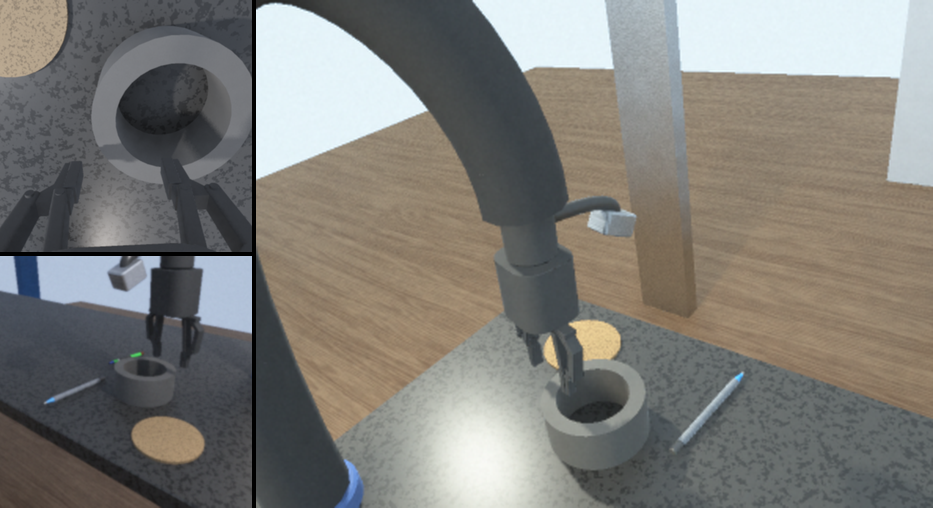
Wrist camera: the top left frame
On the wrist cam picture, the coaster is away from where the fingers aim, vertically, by 0.076 m up.
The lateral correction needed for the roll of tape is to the right.
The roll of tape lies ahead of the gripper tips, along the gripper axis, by 0.042 m.
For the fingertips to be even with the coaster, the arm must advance 0.060 m.
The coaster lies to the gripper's left.
